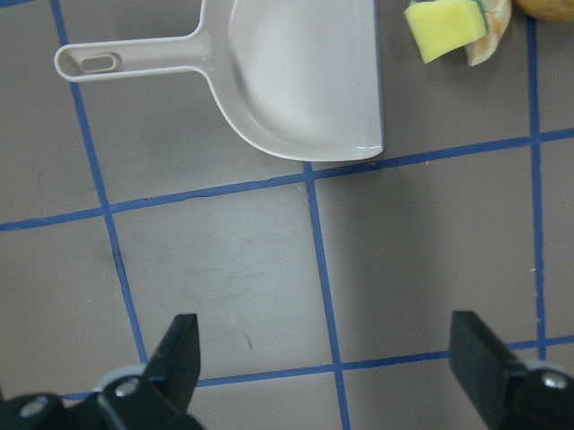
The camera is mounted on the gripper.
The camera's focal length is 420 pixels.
Operator: I'd like the distance from the camera to the dustpan handle.
Robot: Approx. 15.4 inches
Operator: How long would the dustpan handle be if I held it up to a ruler?
Robot: Approx. 5.9 inches
Operator: Width of the dustpan handle greater than 0.7 inches?
Robot: Yes
